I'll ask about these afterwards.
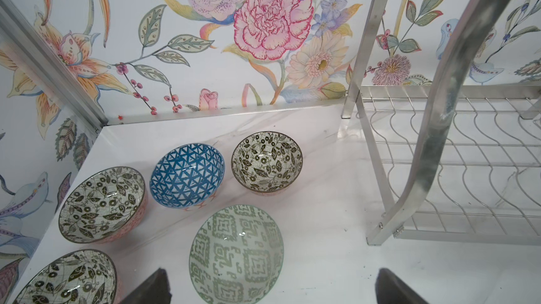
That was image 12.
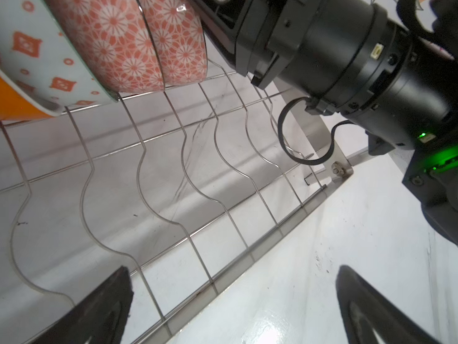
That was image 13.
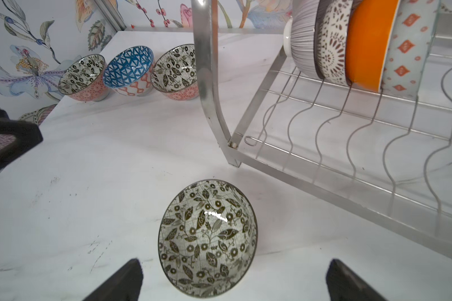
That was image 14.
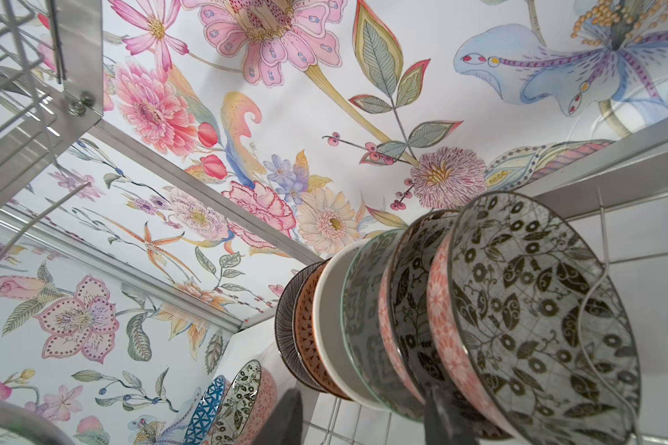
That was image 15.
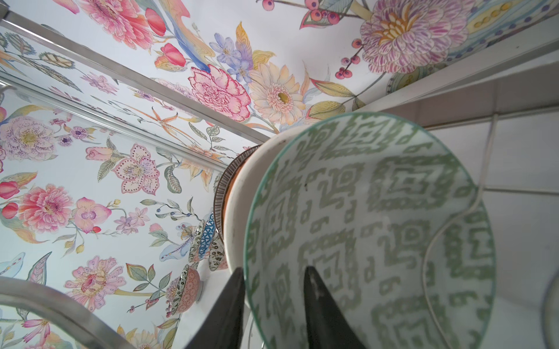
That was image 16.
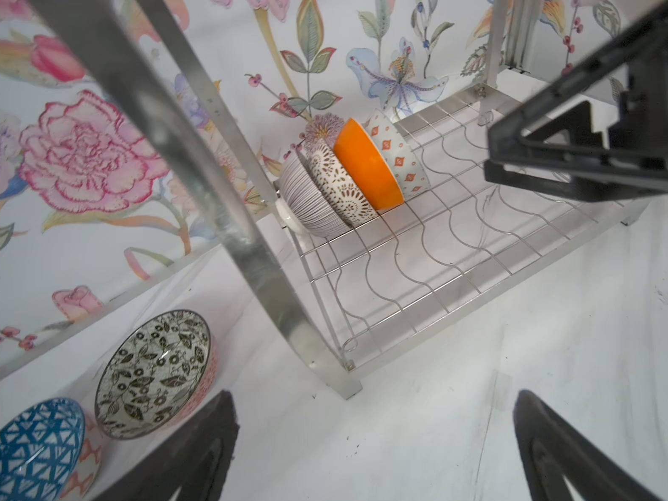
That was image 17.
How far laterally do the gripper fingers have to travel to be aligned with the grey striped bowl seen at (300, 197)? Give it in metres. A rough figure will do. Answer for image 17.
Left by 0.08 meters
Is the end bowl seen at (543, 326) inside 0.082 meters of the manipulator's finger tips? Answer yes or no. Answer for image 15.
No
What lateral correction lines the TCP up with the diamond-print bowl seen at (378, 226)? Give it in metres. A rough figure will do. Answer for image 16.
Right by 0.07 meters
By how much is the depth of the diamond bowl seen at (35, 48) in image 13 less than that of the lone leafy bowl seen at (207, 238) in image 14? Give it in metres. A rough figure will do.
0.16 meters
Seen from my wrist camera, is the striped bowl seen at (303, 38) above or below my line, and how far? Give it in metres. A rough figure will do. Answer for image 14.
Up by 0.11 meters
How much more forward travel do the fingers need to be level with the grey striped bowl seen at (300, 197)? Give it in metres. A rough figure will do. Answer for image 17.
Around 0.23 meters
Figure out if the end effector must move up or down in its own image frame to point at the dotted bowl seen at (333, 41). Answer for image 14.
Up
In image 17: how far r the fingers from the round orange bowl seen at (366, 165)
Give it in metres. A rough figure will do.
Around 0.26 meters
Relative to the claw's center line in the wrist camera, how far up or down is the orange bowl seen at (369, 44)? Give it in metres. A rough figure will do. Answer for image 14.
Up by 0.10 meters
